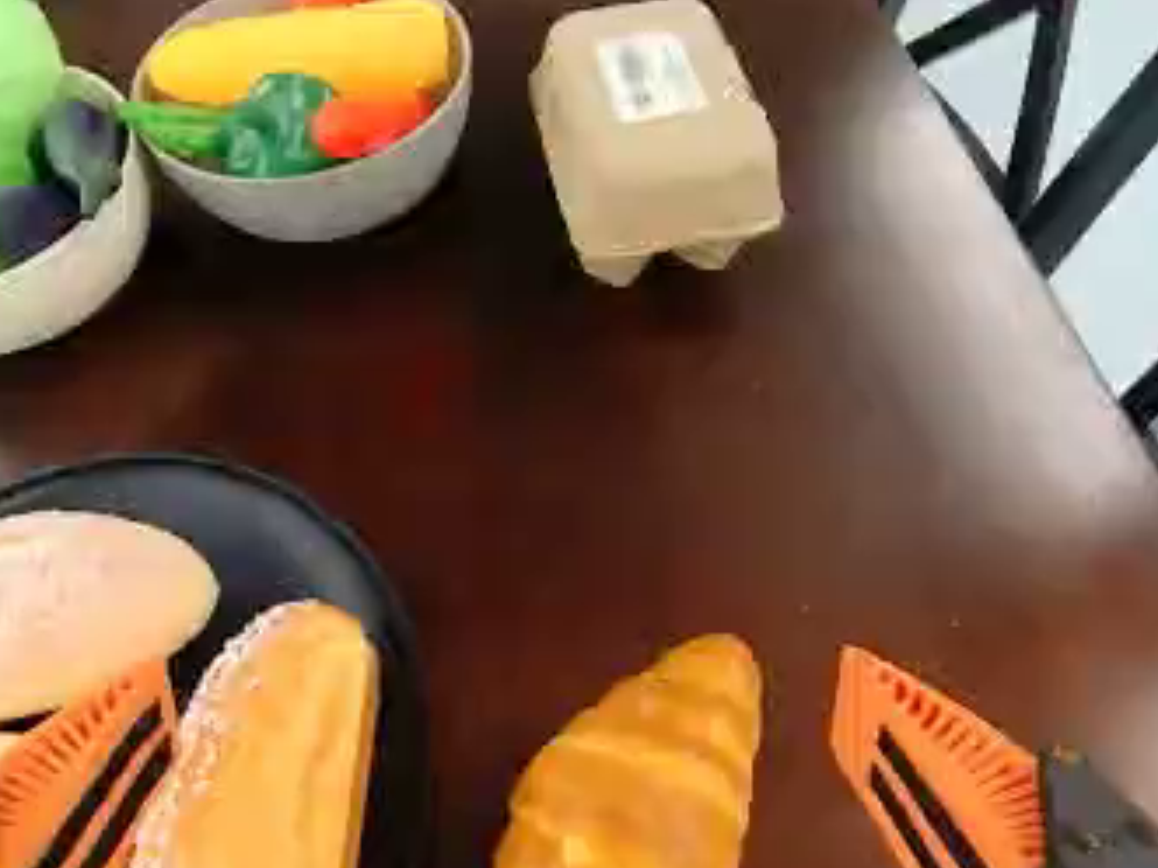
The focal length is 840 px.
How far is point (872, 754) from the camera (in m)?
0.164
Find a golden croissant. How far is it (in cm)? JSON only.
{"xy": [620, 866], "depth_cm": 23.0}
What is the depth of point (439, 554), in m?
0.332
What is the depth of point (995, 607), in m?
0.305
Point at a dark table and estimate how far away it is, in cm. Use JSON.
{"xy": [928, 505], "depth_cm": 32.8}
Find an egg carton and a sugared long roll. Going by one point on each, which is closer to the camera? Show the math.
Egg carton: at (655, 134), depth ≈ 35.6 cm
Sugared long roll: at (257, 866), depth ≈ 22.3 cm
Compare the depths: 22.3 < 35.6
Closer to the camera: sugared long roll
